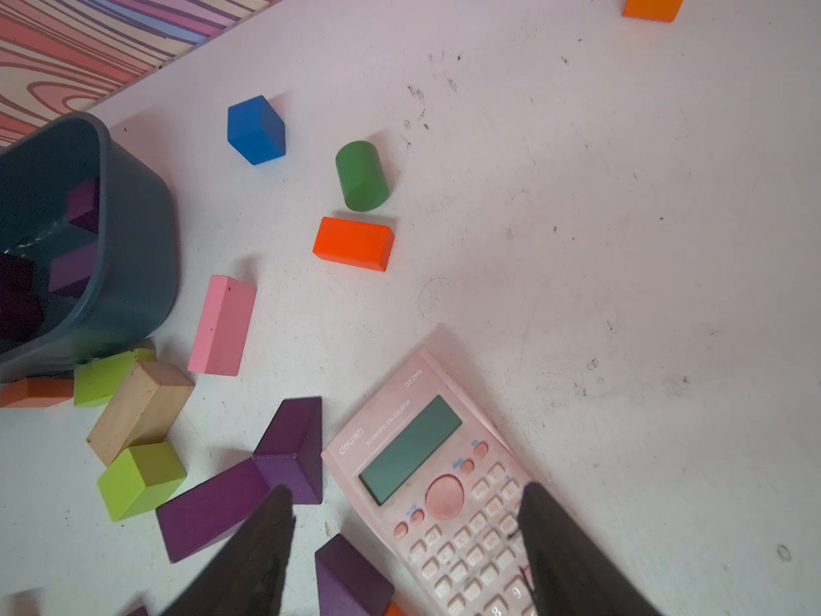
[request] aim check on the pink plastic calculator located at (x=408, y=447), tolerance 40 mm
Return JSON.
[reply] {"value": false}
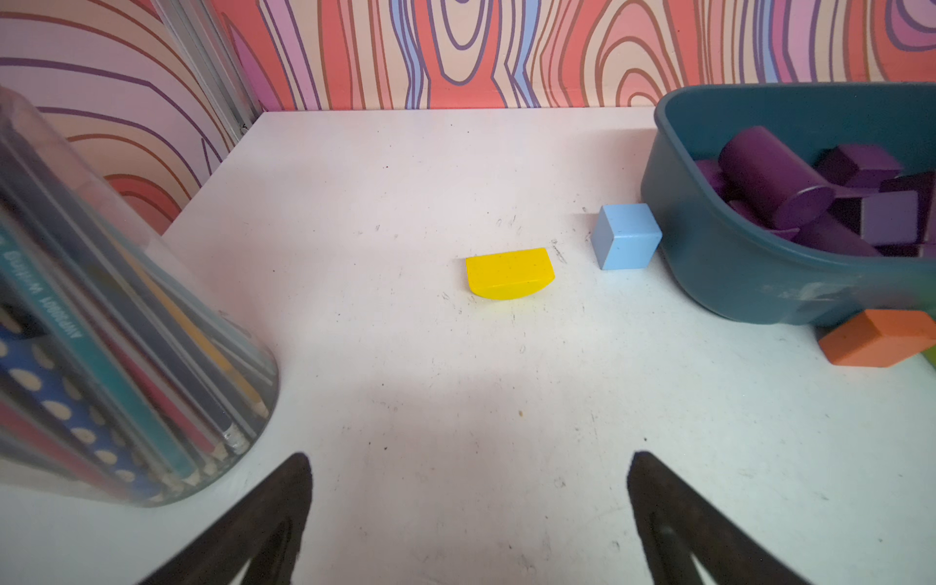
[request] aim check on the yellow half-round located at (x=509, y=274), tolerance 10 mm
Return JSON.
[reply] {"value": false}
